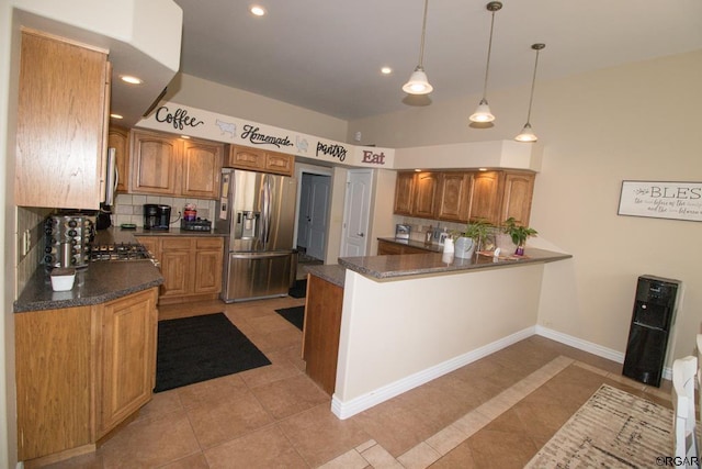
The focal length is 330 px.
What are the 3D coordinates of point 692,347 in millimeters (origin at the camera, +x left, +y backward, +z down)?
(-3483, -3324, 1152)

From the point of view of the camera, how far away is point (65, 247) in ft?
7.09

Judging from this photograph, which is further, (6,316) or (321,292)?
(321,292)

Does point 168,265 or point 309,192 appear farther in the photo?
point 309,192

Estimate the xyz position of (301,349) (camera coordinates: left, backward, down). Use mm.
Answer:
(526, -3439, 1215)

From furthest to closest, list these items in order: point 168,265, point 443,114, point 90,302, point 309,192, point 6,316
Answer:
point 309,192 > point 443,114 > point 168,265 > point 90,302 > point 6,316

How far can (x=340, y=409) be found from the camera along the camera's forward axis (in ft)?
7.97

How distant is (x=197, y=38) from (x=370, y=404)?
169 inches

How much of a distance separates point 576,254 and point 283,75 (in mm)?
4594

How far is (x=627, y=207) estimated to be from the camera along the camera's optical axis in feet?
11.9

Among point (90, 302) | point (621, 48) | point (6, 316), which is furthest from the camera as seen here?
point (621, 48)

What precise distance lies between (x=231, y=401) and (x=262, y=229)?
2.66 meters

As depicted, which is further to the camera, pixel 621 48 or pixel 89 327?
pixel 621 48

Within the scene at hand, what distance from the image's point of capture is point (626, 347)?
3.48 metres

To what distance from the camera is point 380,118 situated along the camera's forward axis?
6301mm

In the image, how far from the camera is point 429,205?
5.32 meters

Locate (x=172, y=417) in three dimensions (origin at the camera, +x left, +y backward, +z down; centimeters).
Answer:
(125, -228, 128)

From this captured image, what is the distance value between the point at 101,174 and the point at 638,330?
4756 millimetres

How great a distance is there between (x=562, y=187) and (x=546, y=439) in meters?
3.02

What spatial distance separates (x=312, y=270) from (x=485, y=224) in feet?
6.01

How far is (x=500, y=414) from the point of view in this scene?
2617mm

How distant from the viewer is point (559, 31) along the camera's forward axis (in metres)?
3.08

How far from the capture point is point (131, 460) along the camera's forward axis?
189 cm
